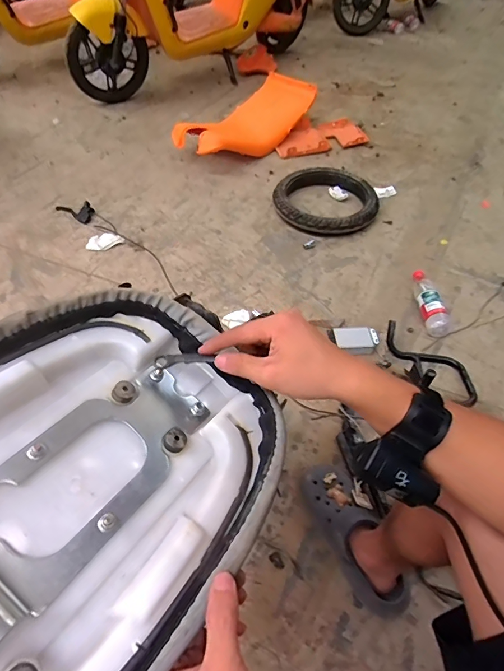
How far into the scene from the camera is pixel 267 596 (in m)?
0.721

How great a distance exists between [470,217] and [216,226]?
84.4 cm

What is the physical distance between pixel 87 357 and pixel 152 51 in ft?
6.934

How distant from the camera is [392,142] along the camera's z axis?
1.555 meters

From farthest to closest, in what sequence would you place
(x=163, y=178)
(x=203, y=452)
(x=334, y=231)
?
(x=163, y=178) → (x=334, y=231) → (x=203, y=452)

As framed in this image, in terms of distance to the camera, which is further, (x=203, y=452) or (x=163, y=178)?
(x=163, y=178)

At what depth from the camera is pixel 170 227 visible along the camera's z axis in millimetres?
1326

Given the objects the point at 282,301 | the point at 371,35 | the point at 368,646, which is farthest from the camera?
the point at 371,35

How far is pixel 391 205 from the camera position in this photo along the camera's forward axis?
1.347 metres

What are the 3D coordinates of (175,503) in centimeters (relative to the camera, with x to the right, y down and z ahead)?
(-6.8, 15.0, 36.3)

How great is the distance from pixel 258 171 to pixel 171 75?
0.946 metres

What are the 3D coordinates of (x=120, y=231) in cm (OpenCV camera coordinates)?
(-42.4, -33.8, 129.5)

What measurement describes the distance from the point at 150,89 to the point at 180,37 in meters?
0.346

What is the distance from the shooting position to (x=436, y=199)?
134.6 centimetres

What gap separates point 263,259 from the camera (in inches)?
49.29

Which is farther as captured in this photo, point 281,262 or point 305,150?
point 305,150

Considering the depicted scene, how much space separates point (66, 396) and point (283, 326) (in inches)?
8.18

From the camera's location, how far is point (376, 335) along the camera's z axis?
104.2 cm

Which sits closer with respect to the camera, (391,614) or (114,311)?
(114,311)

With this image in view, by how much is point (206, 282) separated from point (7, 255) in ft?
2.026

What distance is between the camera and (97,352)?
1.285 ft

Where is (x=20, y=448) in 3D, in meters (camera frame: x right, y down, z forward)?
(-0.184, 0.090, 0.324)

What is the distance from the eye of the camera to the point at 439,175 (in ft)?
4.681
